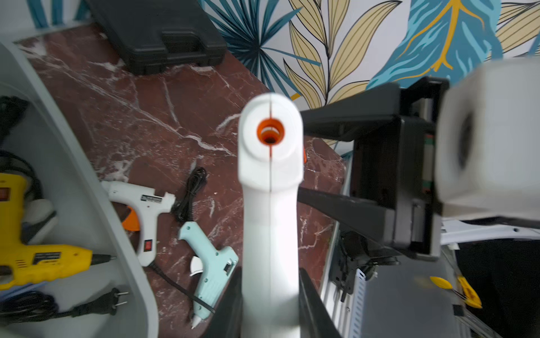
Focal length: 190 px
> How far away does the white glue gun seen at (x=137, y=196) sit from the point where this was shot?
about 299 mm
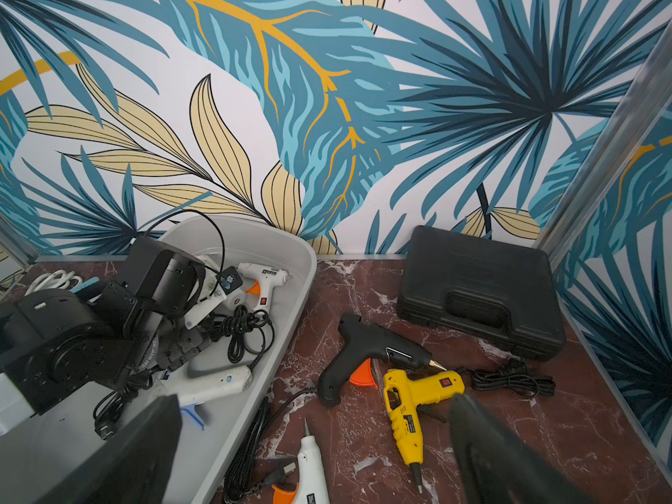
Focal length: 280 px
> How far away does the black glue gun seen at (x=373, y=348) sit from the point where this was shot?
about 456 mm
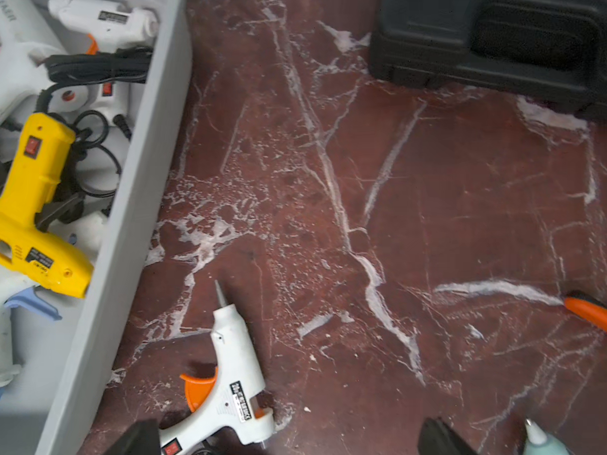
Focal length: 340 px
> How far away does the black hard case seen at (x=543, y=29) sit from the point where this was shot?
about 271 mm
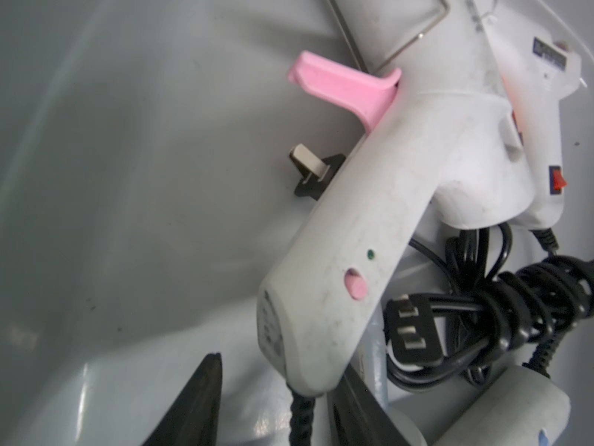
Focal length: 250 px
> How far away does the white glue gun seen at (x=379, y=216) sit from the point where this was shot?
about 86 mm
